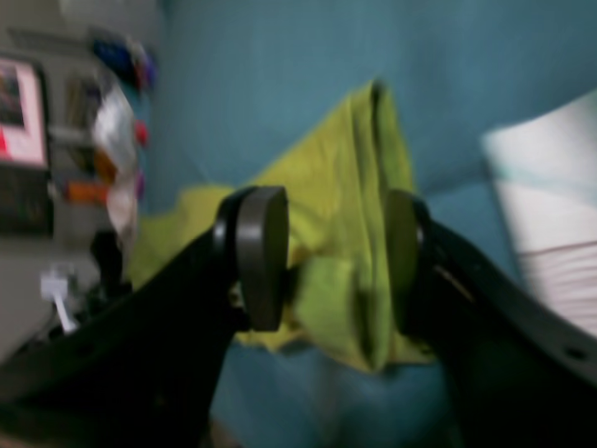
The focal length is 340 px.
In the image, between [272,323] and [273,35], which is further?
[273,35]

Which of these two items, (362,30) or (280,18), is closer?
(362,30)

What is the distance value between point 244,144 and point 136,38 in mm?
466

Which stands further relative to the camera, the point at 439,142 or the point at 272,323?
the point at 439,142

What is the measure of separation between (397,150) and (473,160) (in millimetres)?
36

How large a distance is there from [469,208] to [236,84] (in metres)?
0.243

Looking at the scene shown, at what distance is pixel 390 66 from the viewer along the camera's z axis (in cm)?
14.7

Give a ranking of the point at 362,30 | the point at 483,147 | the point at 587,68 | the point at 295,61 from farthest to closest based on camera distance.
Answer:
the point at 295,61 → the point at 362,30 → the point at 483,147 → the point at 587,68

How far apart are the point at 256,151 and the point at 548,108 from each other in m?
0.199

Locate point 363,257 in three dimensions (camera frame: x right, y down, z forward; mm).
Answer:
(29, 15, 149)

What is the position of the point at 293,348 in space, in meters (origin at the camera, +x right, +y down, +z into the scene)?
(-0.003, 0.075, 0.207)

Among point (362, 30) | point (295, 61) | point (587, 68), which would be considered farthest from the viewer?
point (295, 61)

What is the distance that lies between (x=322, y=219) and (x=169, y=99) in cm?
44.8

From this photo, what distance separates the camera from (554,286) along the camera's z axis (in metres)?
0.089

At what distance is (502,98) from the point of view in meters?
0.104

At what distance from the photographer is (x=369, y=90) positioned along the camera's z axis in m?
0.153

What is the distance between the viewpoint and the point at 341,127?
16.7 cm

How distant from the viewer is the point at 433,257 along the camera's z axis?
0.262 feet

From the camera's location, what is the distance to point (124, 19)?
1.928 feet

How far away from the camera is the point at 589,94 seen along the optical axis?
0.083 m

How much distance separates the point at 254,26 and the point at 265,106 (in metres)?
0.074

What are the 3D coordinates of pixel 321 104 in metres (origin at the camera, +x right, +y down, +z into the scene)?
(0.014, -0.067, 0.191)

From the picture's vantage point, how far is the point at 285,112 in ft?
0.742
